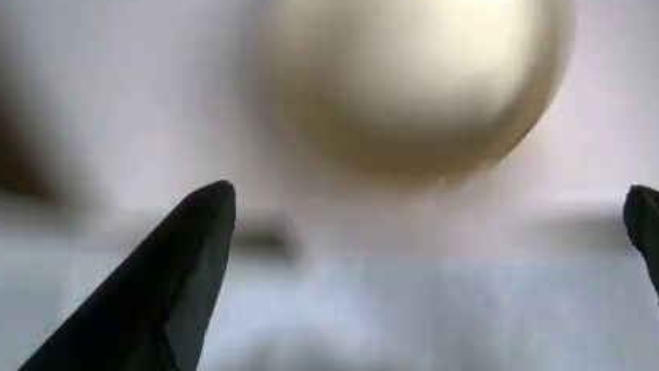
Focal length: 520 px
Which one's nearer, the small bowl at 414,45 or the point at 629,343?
small bowl at 414,45
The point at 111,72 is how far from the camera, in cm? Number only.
31.8
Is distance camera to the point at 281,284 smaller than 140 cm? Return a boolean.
True
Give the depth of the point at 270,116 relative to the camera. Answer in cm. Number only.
27.6
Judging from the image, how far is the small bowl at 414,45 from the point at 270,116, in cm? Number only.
8.2
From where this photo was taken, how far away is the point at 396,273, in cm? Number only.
65.3
